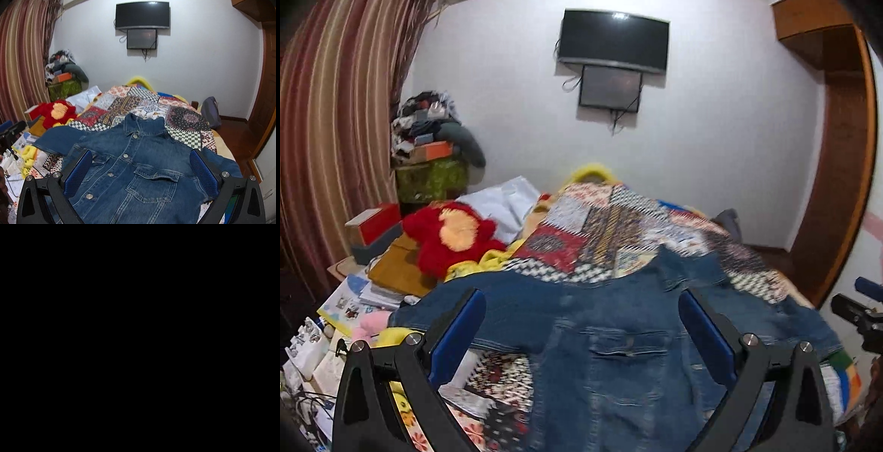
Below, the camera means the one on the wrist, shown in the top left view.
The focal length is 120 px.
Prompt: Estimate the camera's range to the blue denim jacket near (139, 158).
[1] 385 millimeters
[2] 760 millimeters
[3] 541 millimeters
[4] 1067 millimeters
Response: 1

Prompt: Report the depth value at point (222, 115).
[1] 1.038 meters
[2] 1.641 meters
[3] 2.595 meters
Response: 2

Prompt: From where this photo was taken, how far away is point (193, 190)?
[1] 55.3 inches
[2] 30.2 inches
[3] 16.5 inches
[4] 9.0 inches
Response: 4

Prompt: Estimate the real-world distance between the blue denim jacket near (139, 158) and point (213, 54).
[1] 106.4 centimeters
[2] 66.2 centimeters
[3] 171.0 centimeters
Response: 3

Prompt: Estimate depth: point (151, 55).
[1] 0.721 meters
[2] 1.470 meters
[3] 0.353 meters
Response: 2

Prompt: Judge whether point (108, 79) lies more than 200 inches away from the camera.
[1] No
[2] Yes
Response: 1

